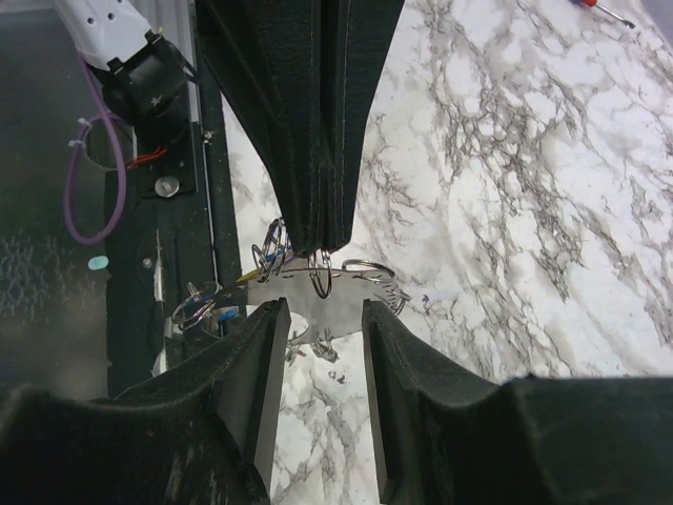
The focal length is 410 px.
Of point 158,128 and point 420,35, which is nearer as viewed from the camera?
point 158,128

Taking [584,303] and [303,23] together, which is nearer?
[303,23]

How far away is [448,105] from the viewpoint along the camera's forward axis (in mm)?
587

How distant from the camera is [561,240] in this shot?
523 millimetres

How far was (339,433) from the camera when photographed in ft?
1.423

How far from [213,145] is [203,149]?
1.5 cm

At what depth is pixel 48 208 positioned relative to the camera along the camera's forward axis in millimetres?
506

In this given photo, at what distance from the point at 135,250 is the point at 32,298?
0.123 m

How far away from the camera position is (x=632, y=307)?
497 millimetres

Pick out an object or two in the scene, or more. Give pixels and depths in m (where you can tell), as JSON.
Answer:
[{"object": "flat silver plate", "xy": [314, 305], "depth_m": 0.157}, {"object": "blue tag", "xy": [228, 312]}, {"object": "keyring", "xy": [321, 276]}]

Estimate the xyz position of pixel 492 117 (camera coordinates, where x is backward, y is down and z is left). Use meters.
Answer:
(-0.584, -0.197, -0.218)

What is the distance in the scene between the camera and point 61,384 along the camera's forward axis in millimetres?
438

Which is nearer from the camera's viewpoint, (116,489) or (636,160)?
(116,489)

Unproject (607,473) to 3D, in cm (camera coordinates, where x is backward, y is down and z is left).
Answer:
(-2.8, 1.5, -1.9)

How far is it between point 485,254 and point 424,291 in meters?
0.094

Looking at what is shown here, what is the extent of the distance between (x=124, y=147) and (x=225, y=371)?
0.552 meters

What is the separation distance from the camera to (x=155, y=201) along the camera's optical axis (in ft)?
1.691

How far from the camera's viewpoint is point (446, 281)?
19.55 inches
